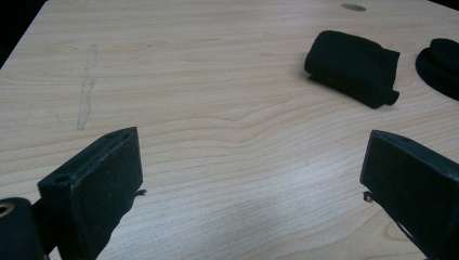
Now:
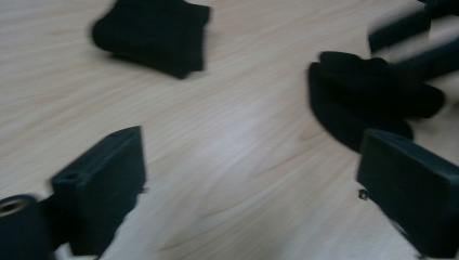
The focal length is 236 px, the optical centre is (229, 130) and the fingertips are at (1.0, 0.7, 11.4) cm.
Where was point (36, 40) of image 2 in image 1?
[253, 57]
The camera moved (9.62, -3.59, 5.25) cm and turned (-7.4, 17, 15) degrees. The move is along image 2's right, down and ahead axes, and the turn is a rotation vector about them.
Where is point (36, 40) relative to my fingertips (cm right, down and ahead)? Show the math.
In image 1: (253, 57)
Lens distortion: small
With the camera's turn undone = (253, 57) rotated by (7.4, -17, -15) degrees = (157, 25)
Shift in x = 157 - 36 = 121 px
Pixels from centre = 157 - 229 = -72 px
Depth = (focal length * move right - pixels from centre * move ahead) / shift = (236 * 9.62 - (-72) * 5.25) / 121 = (2270.32 - (-378)) / 121 = 2648.32 / 121 = 21.9 cm
Right of the camera ≈ -18.2 cm
Down from the camera ≈ -8.4 cm
Offset = (right, down, depth) - fingertips = (-18.2, -8.4, 21.9) - (1.0, 0.7, 11.4) = (-19.2, -9.1, 10.5) cm
Would the fingertips close on that exact spot? no
